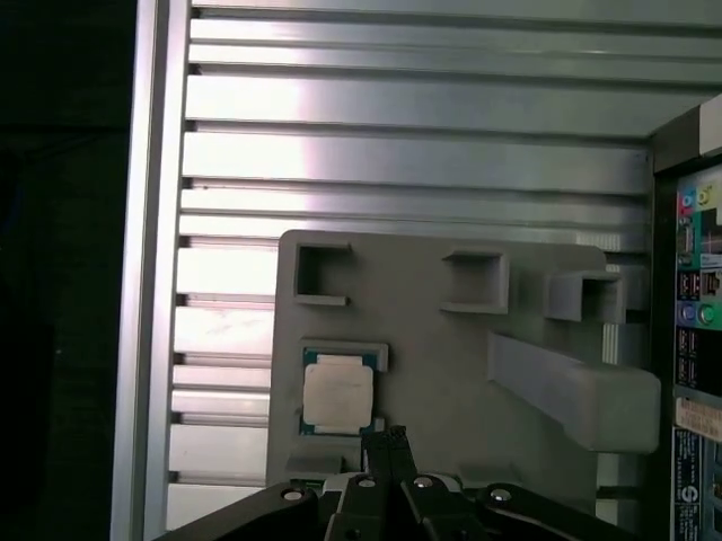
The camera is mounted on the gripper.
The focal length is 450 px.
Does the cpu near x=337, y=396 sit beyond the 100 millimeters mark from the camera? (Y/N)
Y.

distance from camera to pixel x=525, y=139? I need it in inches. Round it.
12 inches.

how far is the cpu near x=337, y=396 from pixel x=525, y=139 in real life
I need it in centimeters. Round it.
21 centimeters.

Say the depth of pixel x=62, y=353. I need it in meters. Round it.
1.14 meters.

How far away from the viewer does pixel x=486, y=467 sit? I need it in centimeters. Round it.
29 centimeters.

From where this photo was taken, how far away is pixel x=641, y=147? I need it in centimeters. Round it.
31 centimeters.

